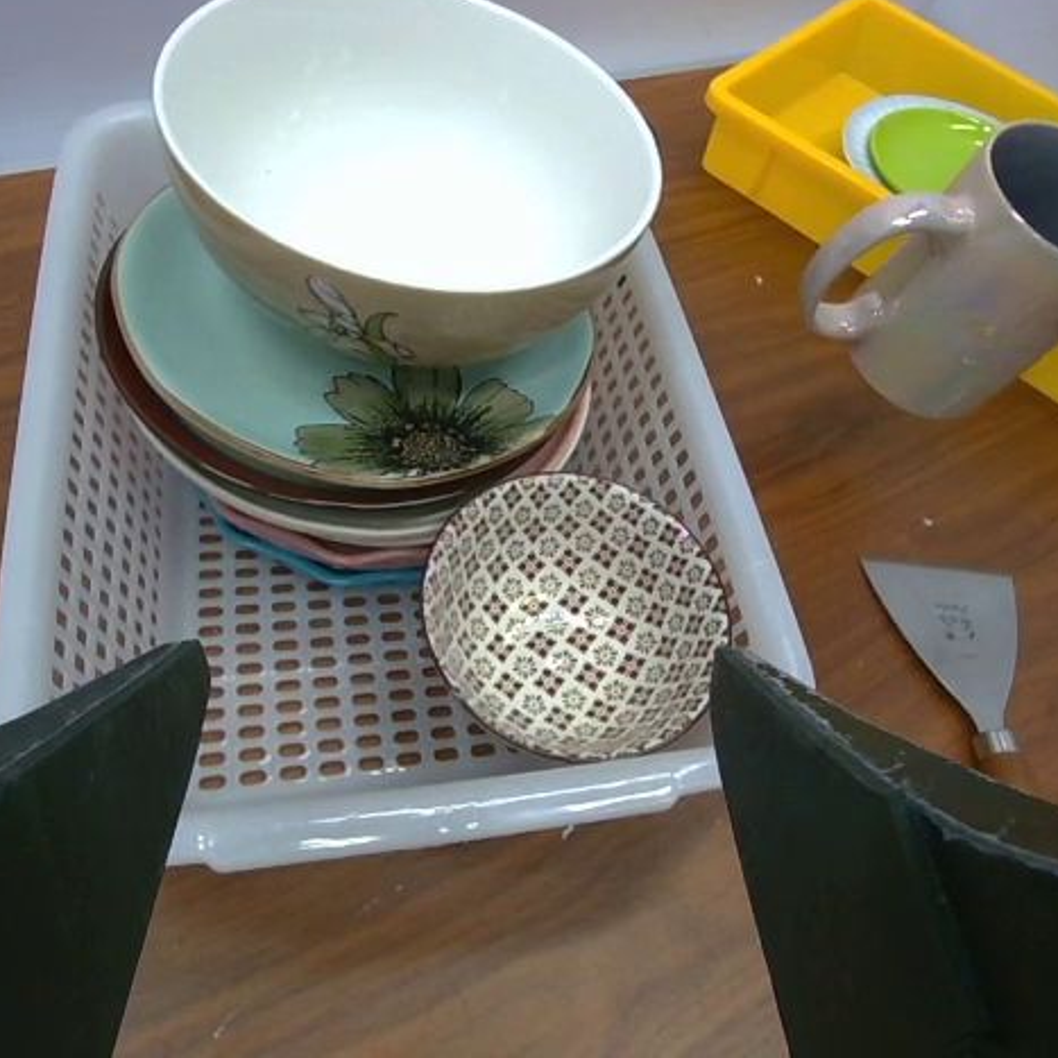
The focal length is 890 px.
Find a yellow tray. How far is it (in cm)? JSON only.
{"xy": [875, 39], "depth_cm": 70.8}
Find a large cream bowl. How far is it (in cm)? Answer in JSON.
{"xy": [406, 164], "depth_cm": 38.2}
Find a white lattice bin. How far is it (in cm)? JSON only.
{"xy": [340, 751], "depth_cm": 36.8}
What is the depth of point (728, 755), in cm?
13.6
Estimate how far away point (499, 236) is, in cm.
37.4
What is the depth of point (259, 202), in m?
0.355
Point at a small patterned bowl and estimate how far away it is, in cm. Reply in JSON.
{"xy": [576, 617], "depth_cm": 37.3}
